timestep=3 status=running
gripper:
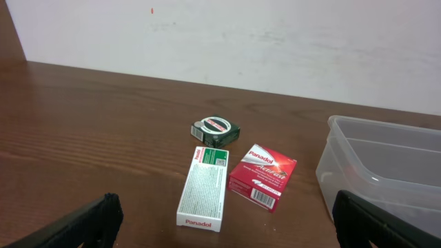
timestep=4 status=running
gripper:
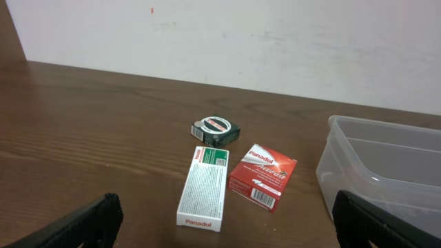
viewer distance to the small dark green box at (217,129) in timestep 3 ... 38.7 cm
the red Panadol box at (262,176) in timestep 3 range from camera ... 29.9 cm
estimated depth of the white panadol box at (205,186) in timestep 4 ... 27.9 cm
